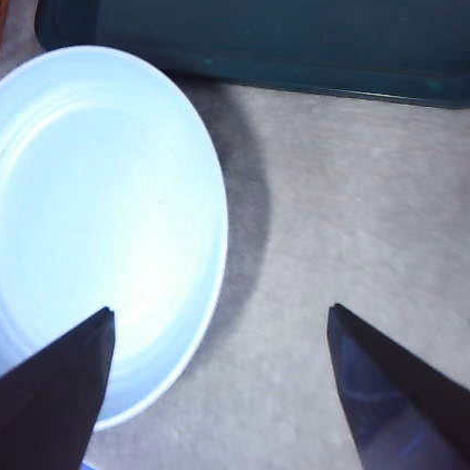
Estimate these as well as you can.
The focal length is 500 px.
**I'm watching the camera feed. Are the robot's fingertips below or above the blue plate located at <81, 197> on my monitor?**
Below

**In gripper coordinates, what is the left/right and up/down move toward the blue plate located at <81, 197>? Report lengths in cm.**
Left 8.1 cm and down 3.1 cm

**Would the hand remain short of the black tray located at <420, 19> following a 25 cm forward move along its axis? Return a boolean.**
False

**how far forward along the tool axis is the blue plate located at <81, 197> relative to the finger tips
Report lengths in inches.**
~6.6 in

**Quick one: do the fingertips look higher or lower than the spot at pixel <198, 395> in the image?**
Higher

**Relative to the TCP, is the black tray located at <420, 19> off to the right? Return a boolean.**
True

